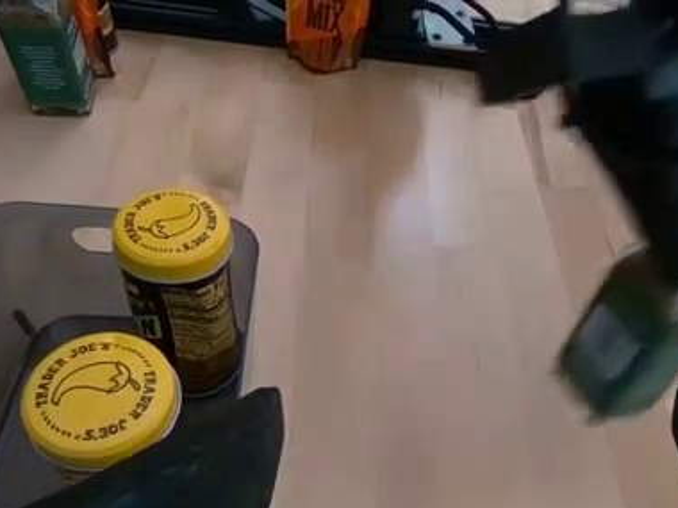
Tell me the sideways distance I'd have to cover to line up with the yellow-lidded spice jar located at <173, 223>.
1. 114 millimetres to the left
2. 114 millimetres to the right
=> 1
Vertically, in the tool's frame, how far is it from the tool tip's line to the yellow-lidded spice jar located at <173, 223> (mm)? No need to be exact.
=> 7 millimetres up
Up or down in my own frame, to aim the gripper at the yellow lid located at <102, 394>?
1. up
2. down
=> 2
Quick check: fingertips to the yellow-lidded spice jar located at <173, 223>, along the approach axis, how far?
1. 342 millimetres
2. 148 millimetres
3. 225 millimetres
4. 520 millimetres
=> 2
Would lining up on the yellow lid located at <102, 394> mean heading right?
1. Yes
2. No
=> 2
